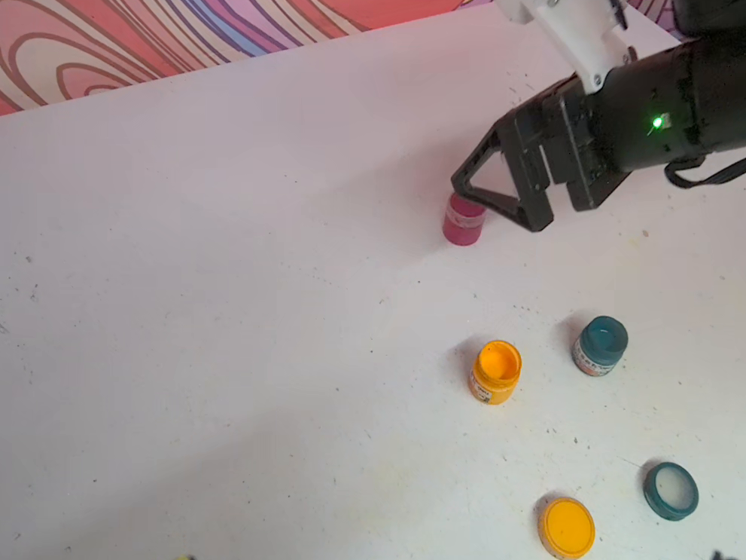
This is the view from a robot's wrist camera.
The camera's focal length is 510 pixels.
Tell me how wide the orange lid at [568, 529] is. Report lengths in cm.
3.4
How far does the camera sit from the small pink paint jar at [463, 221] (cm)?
41.5
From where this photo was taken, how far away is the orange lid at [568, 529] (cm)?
30.9
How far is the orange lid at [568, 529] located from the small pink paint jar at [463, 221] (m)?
0.226
